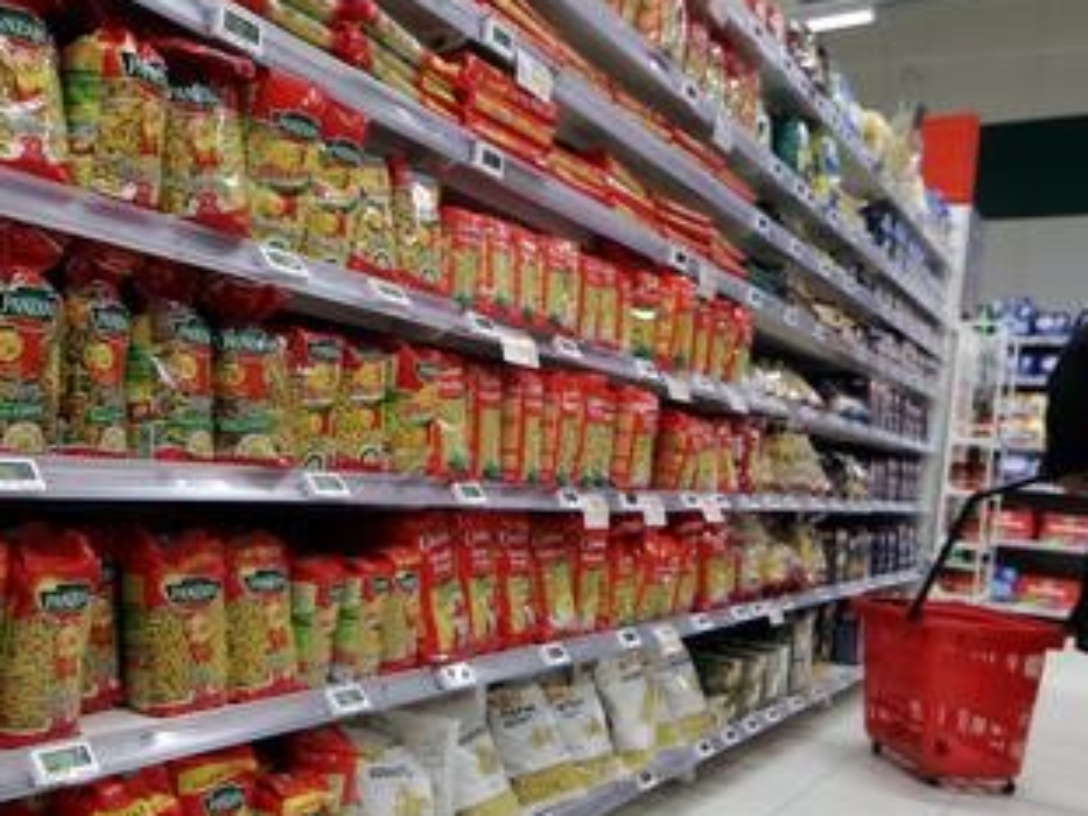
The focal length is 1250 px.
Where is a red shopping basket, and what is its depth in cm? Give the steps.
Pixel: (953, 677)
Edges: (956, 786), (960, 506)
Apparent size = sqrt((960 - 956)^2 + (786 - 506)^2) = 280 px
Actual size: about 66.0 cm
Distance from the camera = focal length * actual size / apparent size = 1250 * 66.0 / 280 = 294.6 cm
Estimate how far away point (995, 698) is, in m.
2.937
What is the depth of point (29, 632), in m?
1.394
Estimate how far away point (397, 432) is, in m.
1.884
